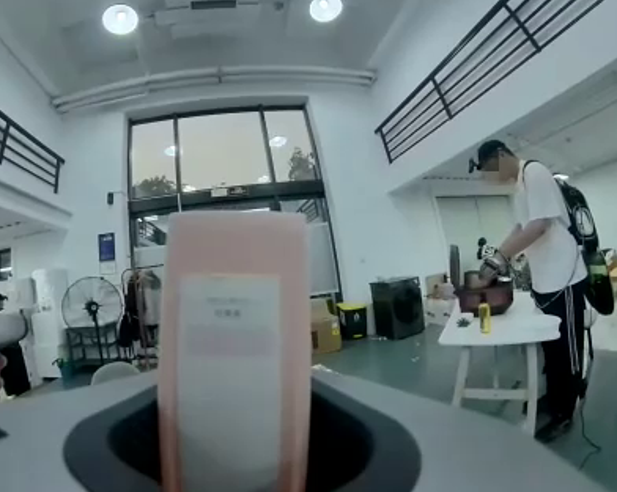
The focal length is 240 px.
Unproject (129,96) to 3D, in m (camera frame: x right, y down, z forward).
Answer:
(-2.705, -2.485, 2.734)

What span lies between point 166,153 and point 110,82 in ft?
5.699

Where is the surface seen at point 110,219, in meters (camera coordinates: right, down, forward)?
(-2.825, -0.424, 2.667)

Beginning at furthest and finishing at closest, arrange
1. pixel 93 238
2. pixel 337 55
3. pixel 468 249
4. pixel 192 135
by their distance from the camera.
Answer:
pixel 468 249 > pixel 337 55 > pixel 192 135 > pixel 93 238

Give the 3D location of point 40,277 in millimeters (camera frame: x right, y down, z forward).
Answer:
(-3705, 430, 1979)

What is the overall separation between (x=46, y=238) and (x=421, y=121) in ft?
19.696

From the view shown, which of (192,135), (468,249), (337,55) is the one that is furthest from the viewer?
(468,249)

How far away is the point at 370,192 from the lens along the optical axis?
4.002 meters

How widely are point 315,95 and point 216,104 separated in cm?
178.0

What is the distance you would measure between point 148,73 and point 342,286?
4703 mm

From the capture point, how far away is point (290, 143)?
403.9 cm

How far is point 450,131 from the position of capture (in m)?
2.771

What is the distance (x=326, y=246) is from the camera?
3925 mm

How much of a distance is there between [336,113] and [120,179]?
3785 millimetres

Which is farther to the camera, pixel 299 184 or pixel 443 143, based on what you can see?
pixel 299 184

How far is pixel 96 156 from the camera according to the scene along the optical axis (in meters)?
2.667

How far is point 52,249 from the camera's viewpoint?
2283 mm

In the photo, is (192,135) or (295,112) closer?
(192,135)

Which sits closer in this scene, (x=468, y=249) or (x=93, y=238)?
(x=93, y=238)

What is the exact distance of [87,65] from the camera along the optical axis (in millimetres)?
2438

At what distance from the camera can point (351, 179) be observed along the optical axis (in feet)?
12.882

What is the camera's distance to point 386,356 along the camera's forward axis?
2.627m

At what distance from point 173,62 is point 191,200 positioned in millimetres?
2599
